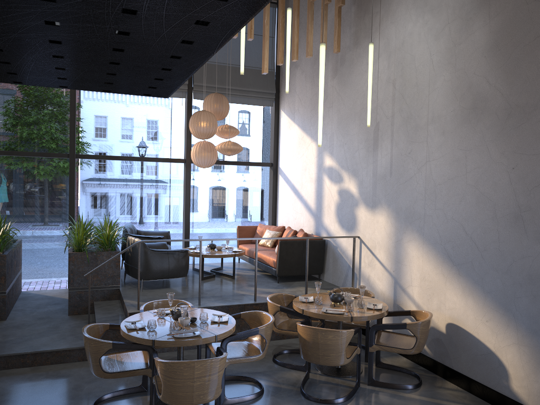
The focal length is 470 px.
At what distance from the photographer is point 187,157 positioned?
29.6 ft

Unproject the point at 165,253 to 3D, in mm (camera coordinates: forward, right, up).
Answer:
(6835, -1522, -752)

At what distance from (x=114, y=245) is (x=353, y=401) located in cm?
410

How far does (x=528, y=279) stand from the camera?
168 inches

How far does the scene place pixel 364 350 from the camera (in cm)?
606

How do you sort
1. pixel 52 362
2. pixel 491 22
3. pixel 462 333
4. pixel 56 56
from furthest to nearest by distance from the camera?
pixel 52 362, pixel 462 333, pixel 491 22, pixel 56 56

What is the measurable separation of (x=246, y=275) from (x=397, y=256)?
3.00m

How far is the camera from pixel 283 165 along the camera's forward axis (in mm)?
9428

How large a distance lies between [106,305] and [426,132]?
486 cm

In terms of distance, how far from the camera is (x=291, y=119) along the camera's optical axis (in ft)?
29.8

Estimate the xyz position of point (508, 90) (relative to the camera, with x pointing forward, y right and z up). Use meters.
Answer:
(4.48, 2.29, 1.07)

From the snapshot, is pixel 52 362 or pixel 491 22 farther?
pixel 52 362

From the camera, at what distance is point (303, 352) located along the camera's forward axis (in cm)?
461

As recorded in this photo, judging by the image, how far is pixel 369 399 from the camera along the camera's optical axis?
4.66m

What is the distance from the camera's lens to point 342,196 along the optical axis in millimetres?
7307

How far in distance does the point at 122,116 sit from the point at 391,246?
2154cm

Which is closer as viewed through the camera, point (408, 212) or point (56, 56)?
point (56, 56)

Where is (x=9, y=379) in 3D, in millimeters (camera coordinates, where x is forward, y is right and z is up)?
(4892, -2722, -1856)

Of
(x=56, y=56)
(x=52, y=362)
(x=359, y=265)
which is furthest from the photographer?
(x=359, y=265)

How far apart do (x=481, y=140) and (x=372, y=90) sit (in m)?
2.15

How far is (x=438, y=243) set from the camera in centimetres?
534

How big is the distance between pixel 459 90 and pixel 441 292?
2.25 m

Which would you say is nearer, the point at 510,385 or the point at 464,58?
the point at 510,385
